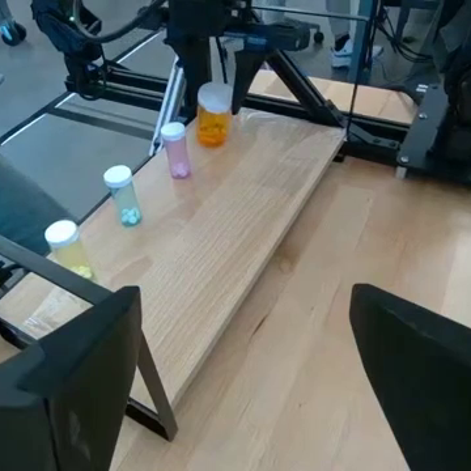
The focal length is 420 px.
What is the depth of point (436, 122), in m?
0.559
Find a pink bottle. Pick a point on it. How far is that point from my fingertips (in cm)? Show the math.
Where the fingertips would meet: at (258, 305), depth: about 10.9 cm
Pink bottle: at (173, 131), depth: about 45.3 cm
Forward = object depth - fingertip depth = 45.3 - 10.9 = 34.4 cm
Right of the fingertips: about -5.8 cm
Down from the fingertips: about -12.9 cm
Total distance = sqrt(forward^2 + right^2 + down^2) = sqrt(34.4^2 + (-5.8)^2 + (-12.9)^2) = 37.2 cm
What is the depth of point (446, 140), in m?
0.493
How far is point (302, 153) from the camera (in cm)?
51.0
